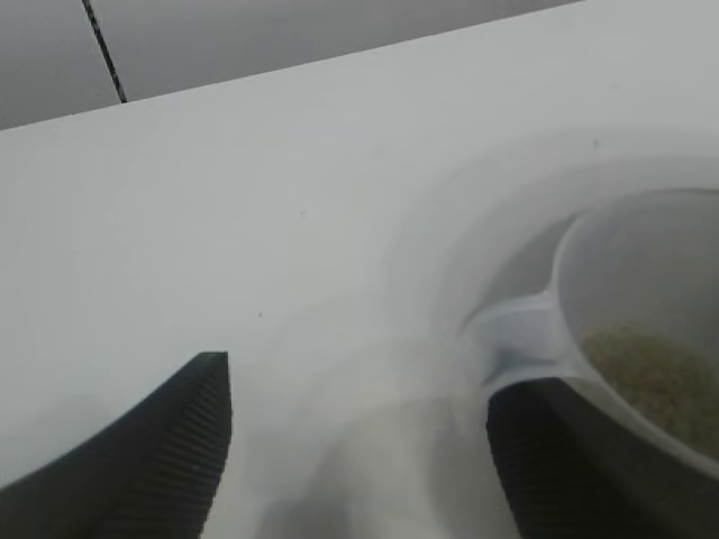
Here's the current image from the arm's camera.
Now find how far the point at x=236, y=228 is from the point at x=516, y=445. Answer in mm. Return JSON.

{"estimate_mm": 174}

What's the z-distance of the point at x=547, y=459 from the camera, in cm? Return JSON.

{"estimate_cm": 9.3}

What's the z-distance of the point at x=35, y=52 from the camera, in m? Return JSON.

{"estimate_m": 0.355}

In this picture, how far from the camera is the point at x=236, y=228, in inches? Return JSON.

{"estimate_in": 9.9}

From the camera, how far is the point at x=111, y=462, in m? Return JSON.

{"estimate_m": 0.078}

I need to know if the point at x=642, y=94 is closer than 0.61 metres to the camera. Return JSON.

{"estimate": true}

